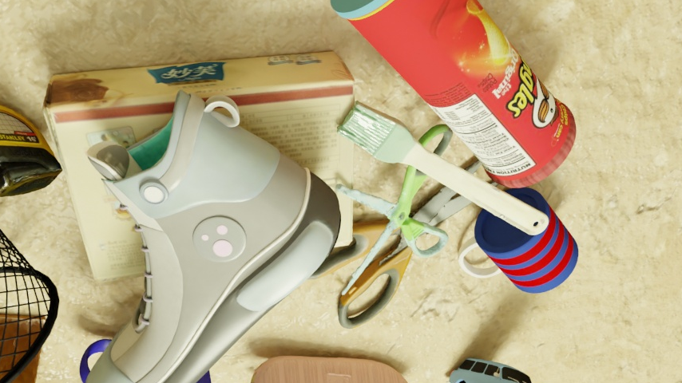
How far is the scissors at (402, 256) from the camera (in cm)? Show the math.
Edges: (473, 159), (340, 324)
True size parallel to the image plane: about 20.2 cm
Apparent size = sqrt((473 - 340)^2 + (324 - 159)^2) = 212 px
Focal length: about 730 px
Distance = focal length * true size / apparent size = 730 * 20.2 / 212 = 69.6 cm
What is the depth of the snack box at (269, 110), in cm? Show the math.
Edges: (57, 156), (354, 156)
True size parallel to the image plane: about 22.7 cm
Apparent size = 354 - 57 = 297 px
Distance = focal length * true size / apparent size = 730 * 22.7 / 297 = 55.8 cm
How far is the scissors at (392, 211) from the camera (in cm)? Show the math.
Edges: (445, 125), (342, 293)
True size parallel to the image plane: about 17.0 cm
Apparent size = sqrt((445 - 342)^2 + (293 - 125)^2) = 197 px
Distance = focal length * true size / apparent size = 730 * 17.0 / 197 = 63.0 cm
